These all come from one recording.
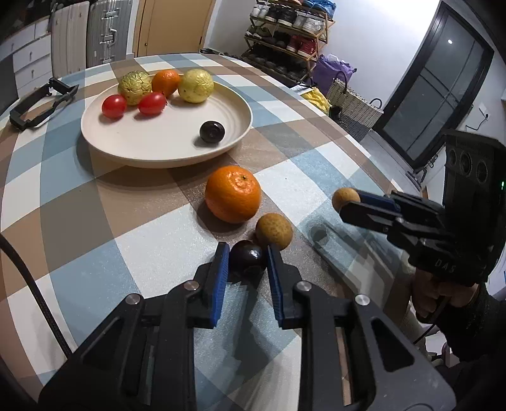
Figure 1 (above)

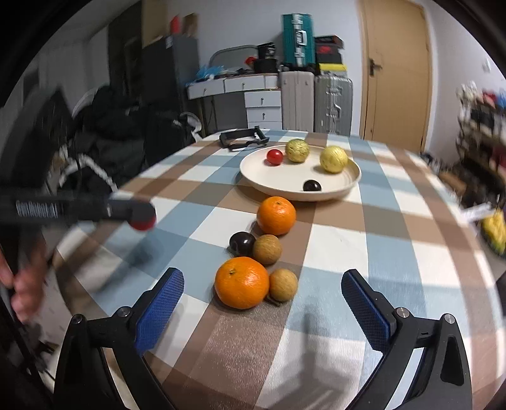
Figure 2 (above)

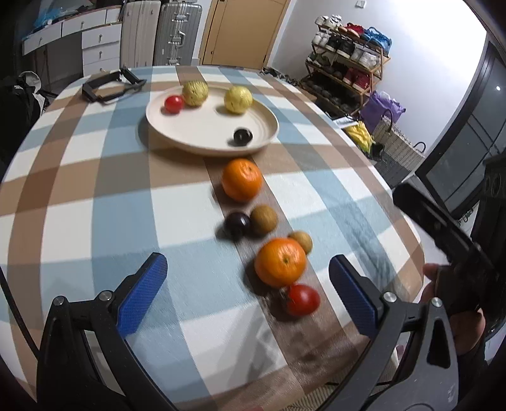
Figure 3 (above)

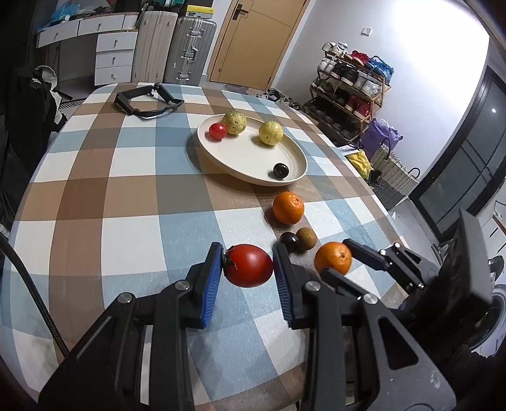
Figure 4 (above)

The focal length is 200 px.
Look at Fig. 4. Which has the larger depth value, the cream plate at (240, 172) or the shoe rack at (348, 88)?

shoe rack

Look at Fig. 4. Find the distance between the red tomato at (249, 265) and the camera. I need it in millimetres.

107

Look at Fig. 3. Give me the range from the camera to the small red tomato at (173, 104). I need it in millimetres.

288

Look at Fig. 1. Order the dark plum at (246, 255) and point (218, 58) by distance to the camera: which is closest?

dark plum at (246, 255)

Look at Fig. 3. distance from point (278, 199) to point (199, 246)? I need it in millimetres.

119

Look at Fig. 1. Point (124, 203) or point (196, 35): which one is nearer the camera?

point (124, 203)

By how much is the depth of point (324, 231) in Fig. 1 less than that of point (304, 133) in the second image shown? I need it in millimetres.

393

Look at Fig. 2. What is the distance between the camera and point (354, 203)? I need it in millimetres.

263

